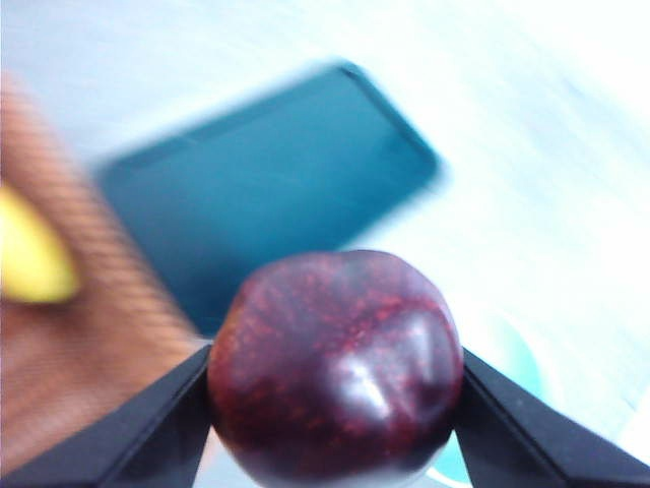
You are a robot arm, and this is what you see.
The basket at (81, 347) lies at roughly 28.8 cm from the camera.
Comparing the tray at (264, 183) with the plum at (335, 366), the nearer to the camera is the plum.
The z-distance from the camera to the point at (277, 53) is 44.2 cm.
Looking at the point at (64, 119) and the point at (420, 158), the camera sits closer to the point at (64, 119).
